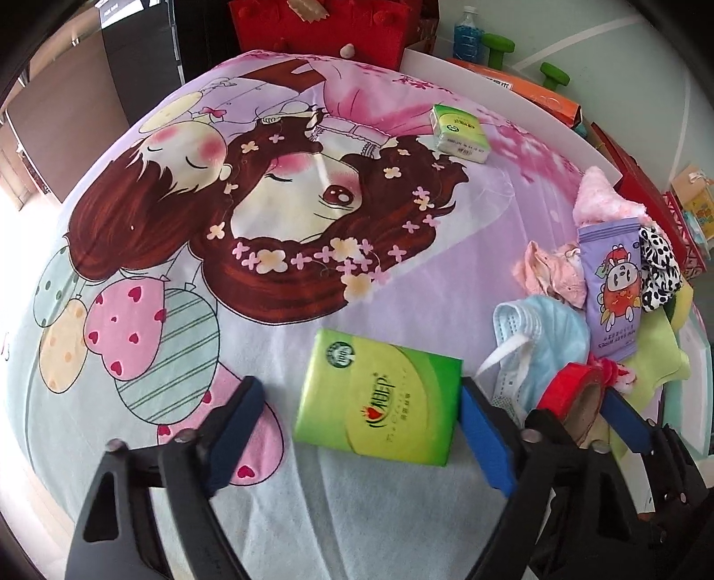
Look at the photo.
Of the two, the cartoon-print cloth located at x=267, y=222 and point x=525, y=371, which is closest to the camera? point x=525, y=371
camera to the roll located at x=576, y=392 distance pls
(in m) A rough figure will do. around 0.10 meters
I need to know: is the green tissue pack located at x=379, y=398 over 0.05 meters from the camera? yes
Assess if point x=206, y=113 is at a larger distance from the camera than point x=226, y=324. yes
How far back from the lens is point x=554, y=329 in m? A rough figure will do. around 0.12 meters
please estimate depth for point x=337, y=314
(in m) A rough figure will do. around 0.13 meters
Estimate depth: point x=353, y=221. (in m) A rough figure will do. around 0.16 meters
